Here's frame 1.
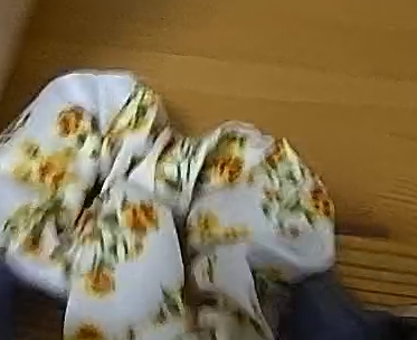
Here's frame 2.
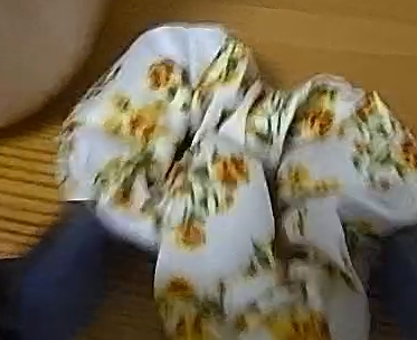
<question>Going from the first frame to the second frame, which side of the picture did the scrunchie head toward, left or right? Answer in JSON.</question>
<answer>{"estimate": "right"}</answer>
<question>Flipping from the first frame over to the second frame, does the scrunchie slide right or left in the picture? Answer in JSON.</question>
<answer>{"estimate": "right"}</answer>
